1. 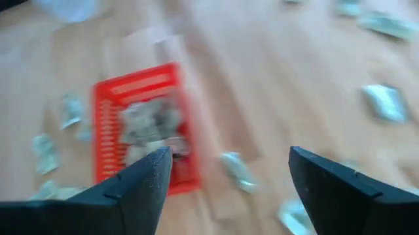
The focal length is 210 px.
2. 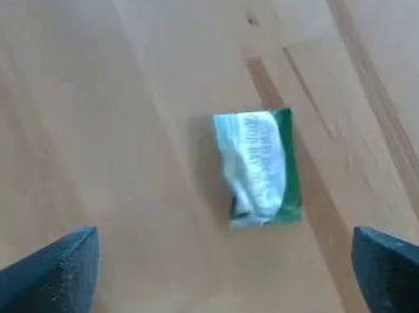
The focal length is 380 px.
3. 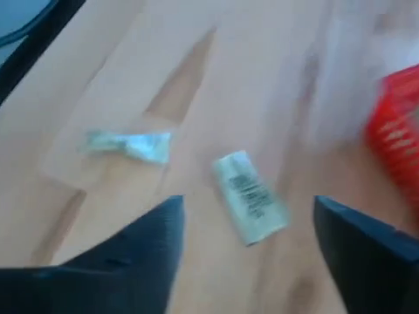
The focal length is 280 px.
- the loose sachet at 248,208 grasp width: 3.2 cm
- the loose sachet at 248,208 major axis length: 6.5 cm
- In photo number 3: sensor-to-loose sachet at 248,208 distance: 19.8 cm
